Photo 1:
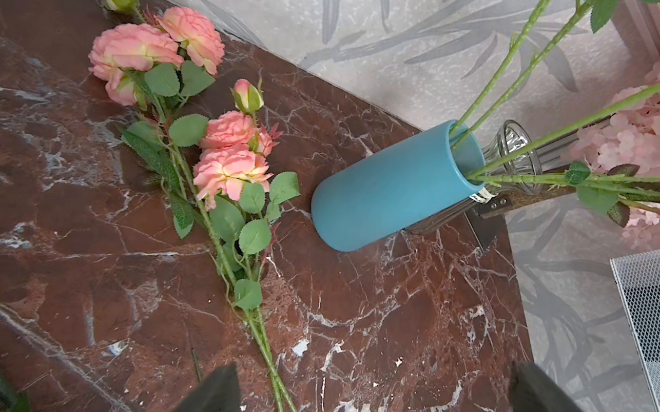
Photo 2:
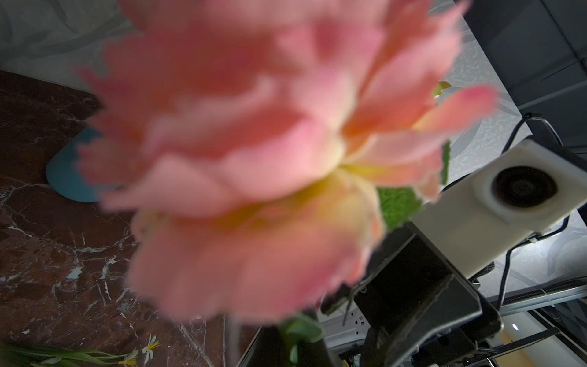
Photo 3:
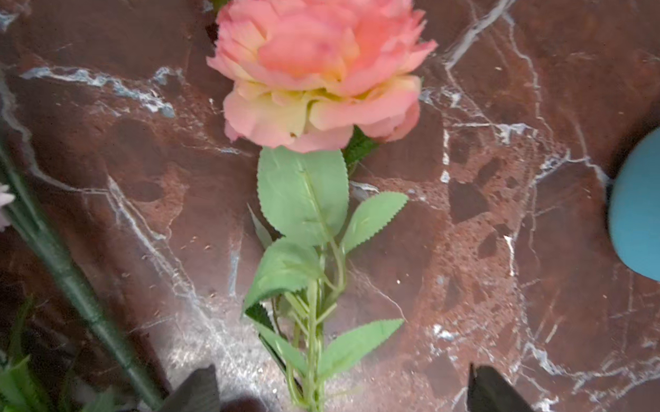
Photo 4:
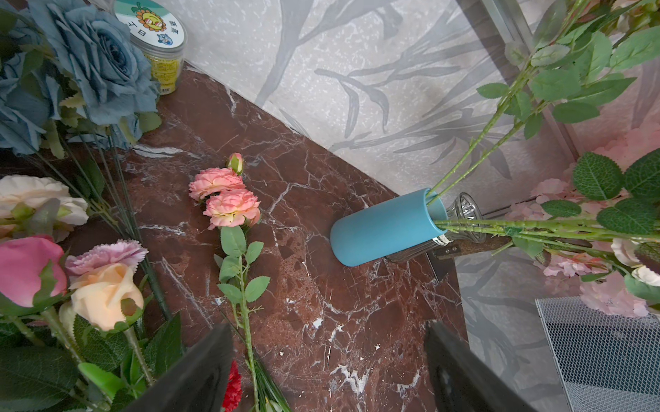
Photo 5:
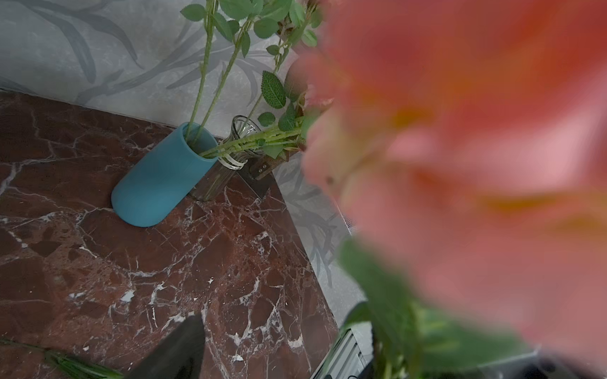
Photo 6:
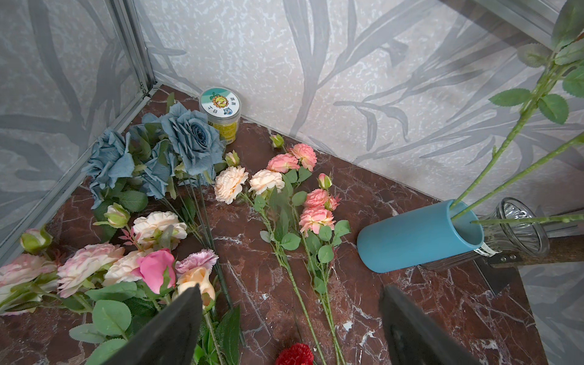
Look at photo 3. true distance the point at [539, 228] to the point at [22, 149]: 271 mm
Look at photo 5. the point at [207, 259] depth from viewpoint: 549 mm
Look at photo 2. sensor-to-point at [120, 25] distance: 428 mm
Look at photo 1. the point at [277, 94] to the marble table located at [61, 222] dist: 278 mm
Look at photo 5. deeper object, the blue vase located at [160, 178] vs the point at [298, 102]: the blue vase located at [160, 178]
